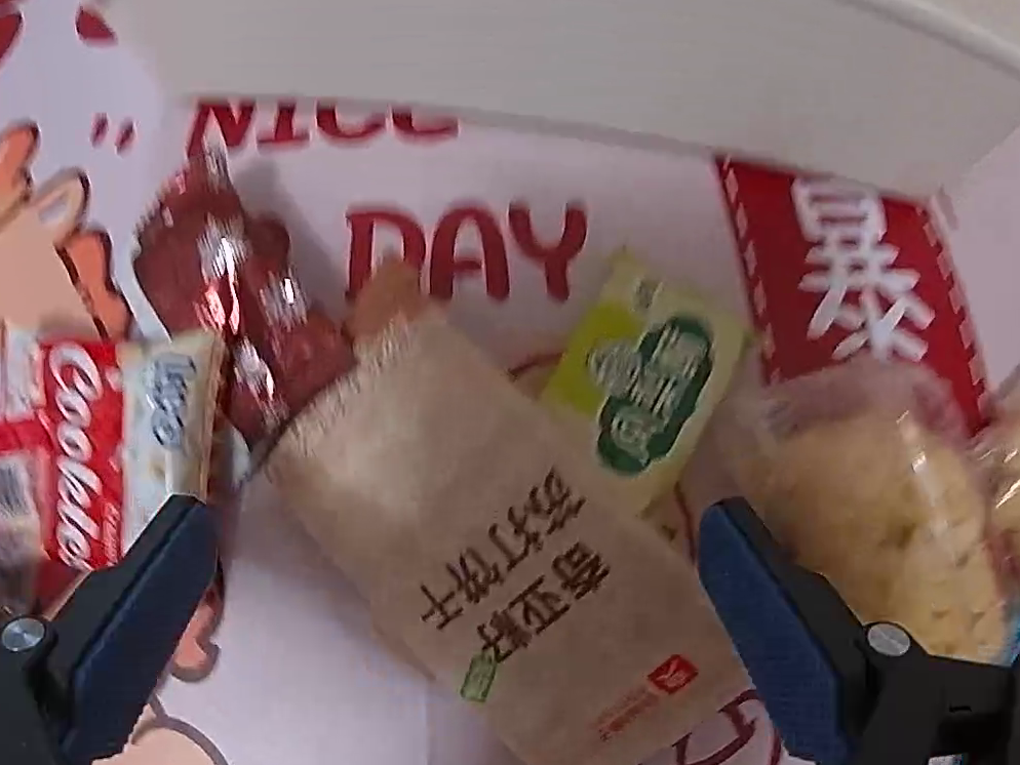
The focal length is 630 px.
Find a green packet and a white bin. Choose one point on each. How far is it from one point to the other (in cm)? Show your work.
Green packet: pixel (643, 385), depth ≈ 14.5 cm
White bin: pixel (555, 46), depth ≈ 15.5 cm
Gap across the image ≈ 9.1 cm
Depth gap = 15.5 - 14.5 = 1.0 cm
Distance = √(gap across the image² + depth gap²) = √(9.1² + 1.0²) = 9.2 cm
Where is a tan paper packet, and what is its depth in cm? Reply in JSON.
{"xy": [505, 560], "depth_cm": 12.3}
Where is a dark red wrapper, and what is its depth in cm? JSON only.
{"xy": [238, 293], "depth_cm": 15.4}
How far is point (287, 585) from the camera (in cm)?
14.6
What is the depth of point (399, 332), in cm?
14.1
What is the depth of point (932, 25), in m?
0.107
